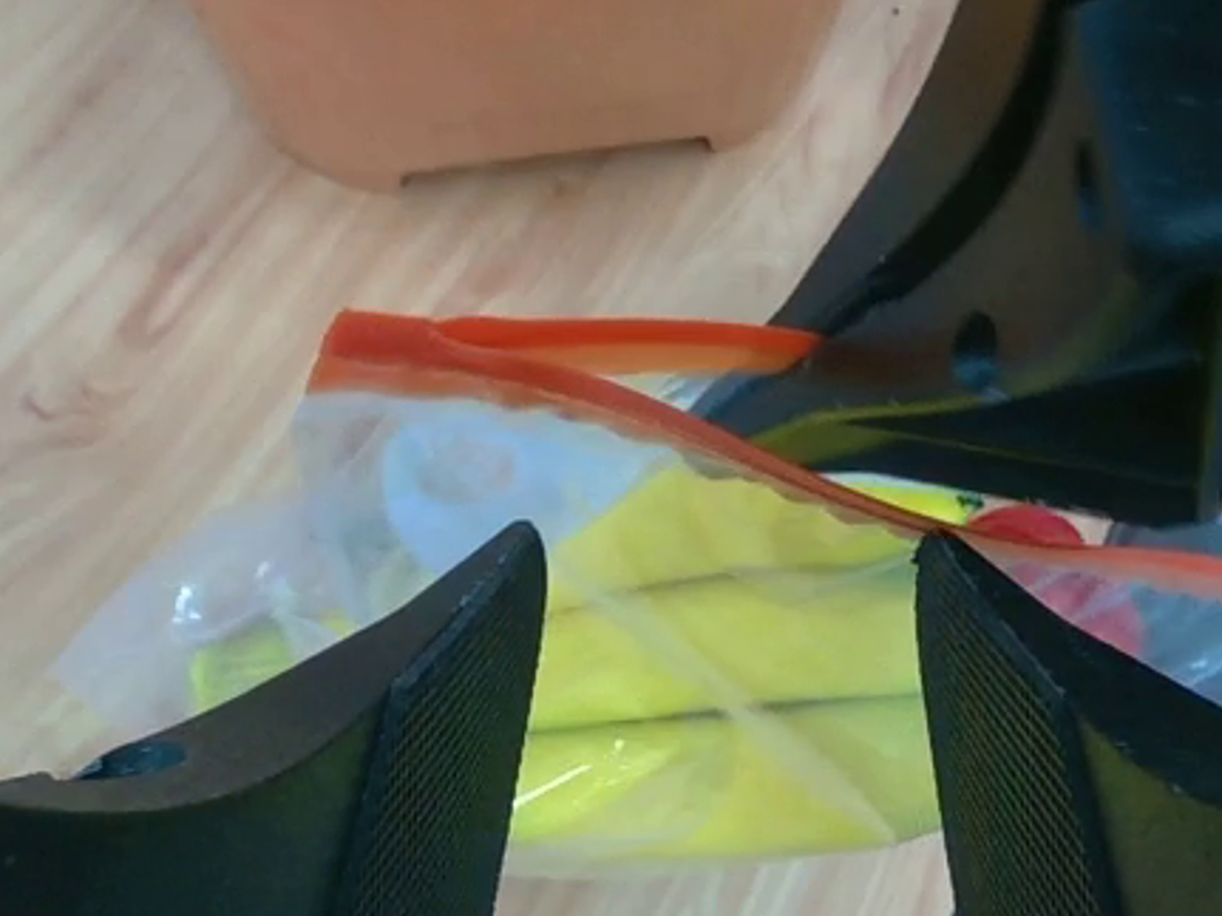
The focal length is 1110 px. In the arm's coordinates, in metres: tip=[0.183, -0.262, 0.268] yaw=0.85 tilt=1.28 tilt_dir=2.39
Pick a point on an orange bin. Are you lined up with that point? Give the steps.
Orange bin: pixel (406, 35)
Where the gripper would land, going straight down: (651, 764)
Gap right in the image ≈ -0.088 m
Gap up in the image ≈ 0.200 m
Image right, in the arm's axes = (cos(yaw), sin(yaw)) = (cos(0.85), sin(0.85)) = (0.660, 0.751)
Image up, in the arm's axes = (-sin(yaw), cos(yaw)) = (-0.751, 0.660)
Move = gap right · image right + gap up · image up = -0.088 · (0.660, 0.751) + 0.200 · (-0.751, 0.660) = (-0.208, 0.066) m
Goal = tip + move = (0.183, -0.262) + (-0.208, 0.066) = (-0.025, -0.196) m
Distance to move = √((-0.208)² + 0.066²) = 0.218 m
Lined up (within 0.02 m)? 0.218 ≥ 0.02, so no
